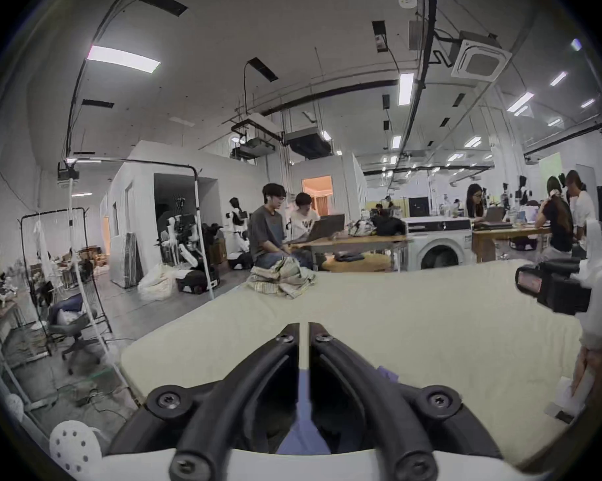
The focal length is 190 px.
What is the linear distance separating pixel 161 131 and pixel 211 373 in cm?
790.5

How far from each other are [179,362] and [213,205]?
5039 millimetres

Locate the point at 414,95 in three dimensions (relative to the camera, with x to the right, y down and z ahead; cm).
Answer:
(268.4, -344.6, 304.1)

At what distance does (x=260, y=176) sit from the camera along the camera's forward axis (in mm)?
6259

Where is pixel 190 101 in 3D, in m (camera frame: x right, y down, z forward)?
(-3.465, -4.357, 4.153)

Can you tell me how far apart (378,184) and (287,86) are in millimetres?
5372

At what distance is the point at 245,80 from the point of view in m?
3.961

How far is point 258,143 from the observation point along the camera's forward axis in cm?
509.4

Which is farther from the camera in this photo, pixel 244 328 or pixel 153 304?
pixel 153 304

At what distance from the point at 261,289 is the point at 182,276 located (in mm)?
2318

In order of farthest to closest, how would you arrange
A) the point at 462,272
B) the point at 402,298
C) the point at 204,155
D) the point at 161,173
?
the point at 204,155 → the point at 161,173 → the point at 462,272 → the point at 402,298

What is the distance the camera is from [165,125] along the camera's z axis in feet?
15.360

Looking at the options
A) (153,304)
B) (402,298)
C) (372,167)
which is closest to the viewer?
(402,298)

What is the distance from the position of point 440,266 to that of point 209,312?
1655 mm

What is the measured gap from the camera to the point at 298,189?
6573 mm

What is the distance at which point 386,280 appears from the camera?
935 mm

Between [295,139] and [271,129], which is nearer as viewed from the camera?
[271,129]

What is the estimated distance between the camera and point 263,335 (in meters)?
0.549

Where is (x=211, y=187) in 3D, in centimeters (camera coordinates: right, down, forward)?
(-248.6, -146.8, 473.3)

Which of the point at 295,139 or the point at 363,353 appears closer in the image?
the point at 363,353

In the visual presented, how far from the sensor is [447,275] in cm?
83.1

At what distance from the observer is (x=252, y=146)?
16.889 ft

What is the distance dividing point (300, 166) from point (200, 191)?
354.0 cm
